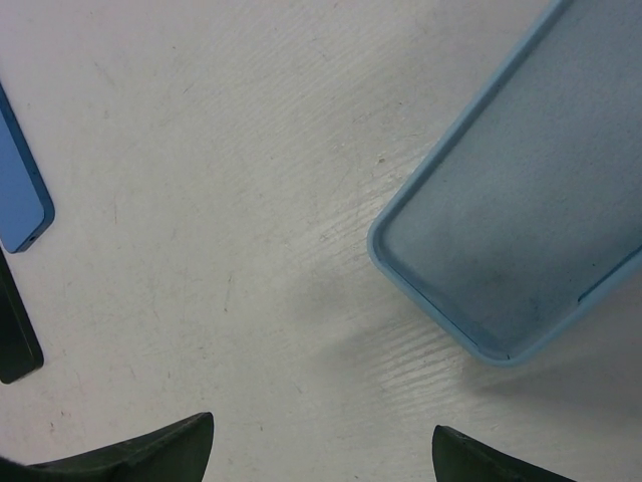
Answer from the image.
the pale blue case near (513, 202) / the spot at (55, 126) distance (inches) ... 10.0
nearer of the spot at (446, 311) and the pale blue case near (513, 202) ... pale blue case near (513, 202)
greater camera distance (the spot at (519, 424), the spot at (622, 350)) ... spot at (519, 424)
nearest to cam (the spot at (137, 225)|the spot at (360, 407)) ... spot at (360, 407)
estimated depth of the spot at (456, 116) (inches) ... 5.4
